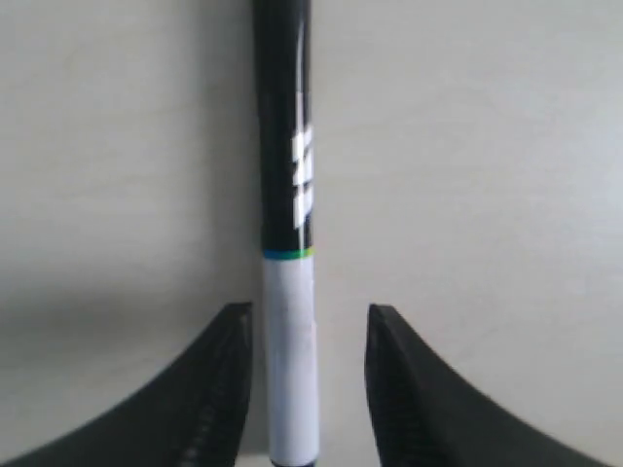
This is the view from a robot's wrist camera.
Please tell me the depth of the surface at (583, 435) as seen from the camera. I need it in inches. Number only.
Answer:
6.8
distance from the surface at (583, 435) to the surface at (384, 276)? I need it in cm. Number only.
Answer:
9.9
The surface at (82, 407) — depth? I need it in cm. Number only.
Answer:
13.8
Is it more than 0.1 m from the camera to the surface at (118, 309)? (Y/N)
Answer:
Y
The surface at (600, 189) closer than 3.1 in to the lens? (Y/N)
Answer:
N
